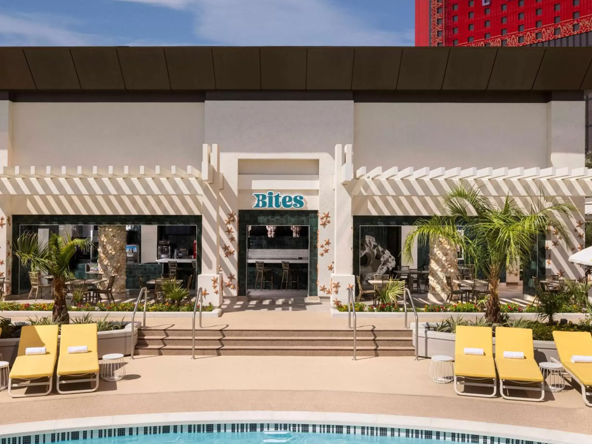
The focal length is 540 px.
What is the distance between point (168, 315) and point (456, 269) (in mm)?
9101

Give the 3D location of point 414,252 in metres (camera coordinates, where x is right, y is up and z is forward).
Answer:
(4.14, -1.06, 18.99)

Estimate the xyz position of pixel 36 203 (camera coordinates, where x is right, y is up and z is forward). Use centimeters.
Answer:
(-870, 63, 1803)

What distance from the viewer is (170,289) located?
14.5 m

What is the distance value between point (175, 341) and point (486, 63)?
13.3m

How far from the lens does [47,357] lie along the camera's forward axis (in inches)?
359

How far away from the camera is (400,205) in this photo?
18.2m

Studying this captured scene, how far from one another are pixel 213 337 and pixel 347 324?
322 centimetres

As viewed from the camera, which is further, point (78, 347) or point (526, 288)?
point (526, 288)

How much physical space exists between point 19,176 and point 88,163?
2888 millimetres

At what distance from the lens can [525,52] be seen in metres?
17.7

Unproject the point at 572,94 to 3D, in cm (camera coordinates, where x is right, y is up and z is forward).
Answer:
(930, 428, 1859)

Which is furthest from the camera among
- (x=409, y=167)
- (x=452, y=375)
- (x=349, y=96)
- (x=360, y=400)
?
(x=349, y=96)

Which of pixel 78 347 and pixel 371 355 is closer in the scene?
pixel 78 347

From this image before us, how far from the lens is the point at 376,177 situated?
14932 mm

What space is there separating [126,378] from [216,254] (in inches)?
240

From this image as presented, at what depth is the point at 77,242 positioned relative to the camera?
11.3m

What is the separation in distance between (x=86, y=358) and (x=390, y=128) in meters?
12.8

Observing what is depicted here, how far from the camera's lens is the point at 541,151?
18652 mm

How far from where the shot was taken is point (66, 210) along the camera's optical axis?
18.0 m

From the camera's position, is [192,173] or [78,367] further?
[192,173]

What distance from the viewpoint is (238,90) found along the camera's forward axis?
59.7 feet

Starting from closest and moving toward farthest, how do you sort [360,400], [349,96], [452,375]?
[360,400] < [452,375] < [349,96]
